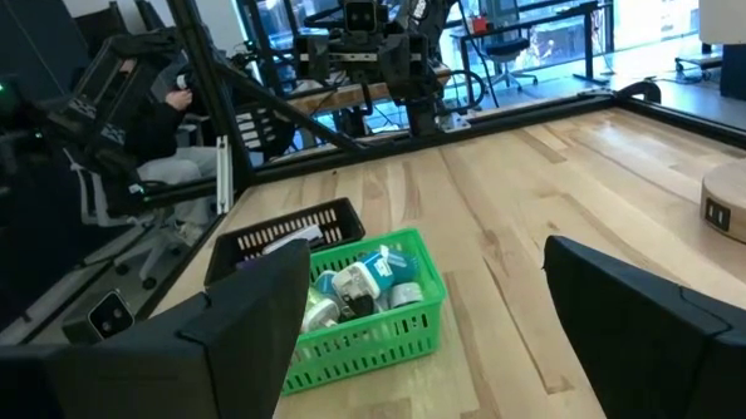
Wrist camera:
Could you tell me how far to the left or right the green basket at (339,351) is from the fingers? Roughly is fine.

Left: 5 cm

How much farther forward along the tool axis is the green basket than the fingertips? Roughly is fine.

About 14 cm

